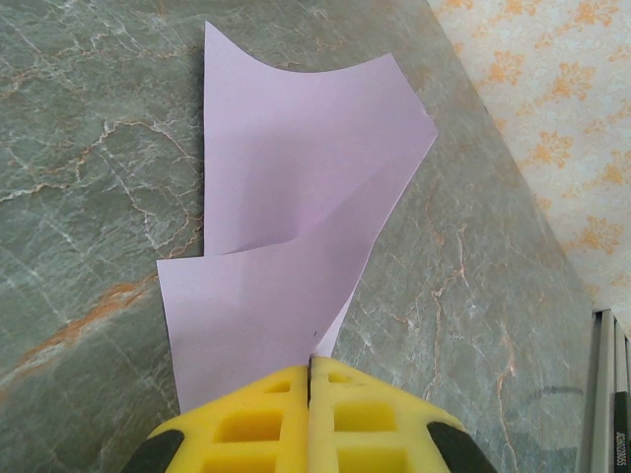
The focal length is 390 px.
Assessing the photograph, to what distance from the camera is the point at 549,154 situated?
56.7 cm

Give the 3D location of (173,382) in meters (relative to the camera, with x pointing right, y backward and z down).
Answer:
(-0.034, -0.094, 0.036)

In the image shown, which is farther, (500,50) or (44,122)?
(500,50)

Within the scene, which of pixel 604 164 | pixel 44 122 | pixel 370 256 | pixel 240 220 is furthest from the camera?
pixel 604 164

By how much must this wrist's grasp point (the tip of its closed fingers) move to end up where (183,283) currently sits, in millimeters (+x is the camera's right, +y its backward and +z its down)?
(-36, -11, -22)

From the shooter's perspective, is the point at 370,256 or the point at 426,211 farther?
the point at 426,211

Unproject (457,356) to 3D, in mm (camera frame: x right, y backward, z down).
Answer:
(75, -198, 61)

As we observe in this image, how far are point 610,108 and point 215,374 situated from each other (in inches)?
24.78

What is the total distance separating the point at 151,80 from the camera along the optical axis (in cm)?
12.8

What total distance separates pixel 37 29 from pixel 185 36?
0.05 m

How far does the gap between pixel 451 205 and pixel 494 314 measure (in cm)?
8.0

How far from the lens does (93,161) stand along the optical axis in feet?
0.34

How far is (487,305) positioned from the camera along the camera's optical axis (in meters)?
0.25

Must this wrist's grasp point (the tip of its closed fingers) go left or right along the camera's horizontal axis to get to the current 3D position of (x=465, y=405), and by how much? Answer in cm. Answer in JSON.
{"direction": "right", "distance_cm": 7.3}

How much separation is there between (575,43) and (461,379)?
557mm

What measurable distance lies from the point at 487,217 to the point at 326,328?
0.25m

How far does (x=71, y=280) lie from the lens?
8.8 centimetres

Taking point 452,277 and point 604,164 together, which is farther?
point 604,164

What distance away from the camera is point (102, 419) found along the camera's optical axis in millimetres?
81

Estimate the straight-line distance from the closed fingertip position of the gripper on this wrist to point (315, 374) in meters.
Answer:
0.01

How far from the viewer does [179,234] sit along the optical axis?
113 mm

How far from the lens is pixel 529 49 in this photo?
56.3 centimetres

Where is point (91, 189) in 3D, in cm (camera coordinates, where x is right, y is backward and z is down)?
(-5.7, -9.9, -1.2)

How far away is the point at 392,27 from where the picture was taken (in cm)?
36.0

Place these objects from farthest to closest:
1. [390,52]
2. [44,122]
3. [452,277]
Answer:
1. [390,52]
2. [452,277]
3. [44,122]

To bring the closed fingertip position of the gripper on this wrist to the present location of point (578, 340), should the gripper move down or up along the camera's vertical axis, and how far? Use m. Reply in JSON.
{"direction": "down", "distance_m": 0.066}

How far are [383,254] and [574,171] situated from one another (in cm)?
51.1
